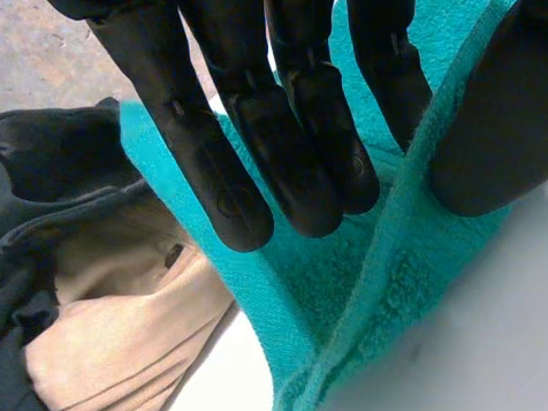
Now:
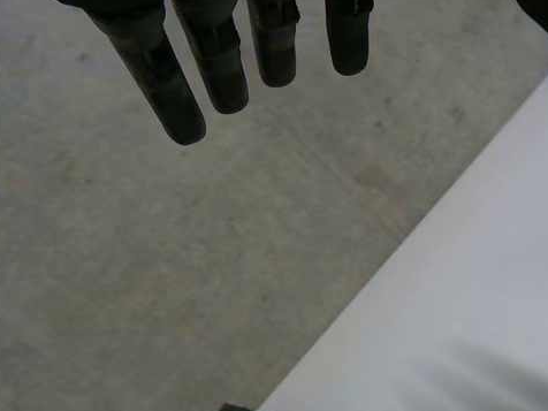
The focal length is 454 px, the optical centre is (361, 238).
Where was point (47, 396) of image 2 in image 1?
out of view
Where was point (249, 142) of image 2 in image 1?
out of view
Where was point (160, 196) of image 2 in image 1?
out of view
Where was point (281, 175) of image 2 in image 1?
out of view
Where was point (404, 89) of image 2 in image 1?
out of view
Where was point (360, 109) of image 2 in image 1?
out of view
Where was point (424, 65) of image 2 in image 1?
out of view
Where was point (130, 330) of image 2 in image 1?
out of view
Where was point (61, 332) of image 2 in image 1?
out of view
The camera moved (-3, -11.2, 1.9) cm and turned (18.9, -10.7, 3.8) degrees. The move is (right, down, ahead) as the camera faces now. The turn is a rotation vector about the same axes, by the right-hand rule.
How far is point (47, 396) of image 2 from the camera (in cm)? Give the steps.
In image 1: out of view, so can't triangulate
Depth by eye ≈ 57.3 cm
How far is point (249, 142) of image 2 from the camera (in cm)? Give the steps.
In image 1: out of view, so can't triangulate
Depth by eye ≈ 64.1 cm
